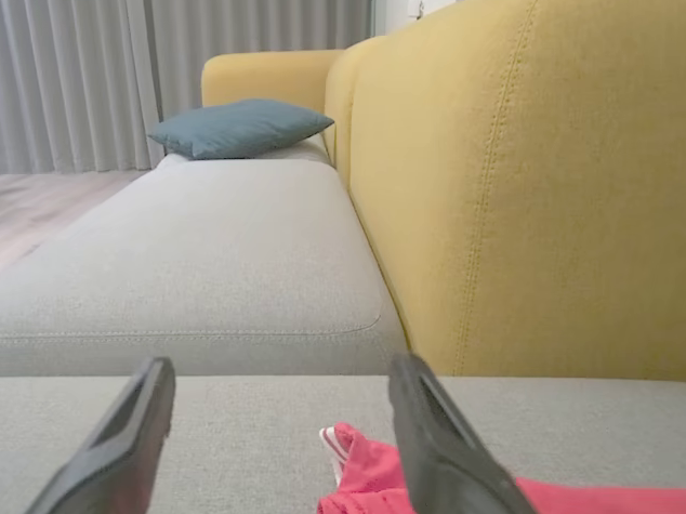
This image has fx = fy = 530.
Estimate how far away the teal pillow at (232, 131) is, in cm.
171.0
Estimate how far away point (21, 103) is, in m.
3.563
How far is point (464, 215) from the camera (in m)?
0.484
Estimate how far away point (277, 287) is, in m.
0.630
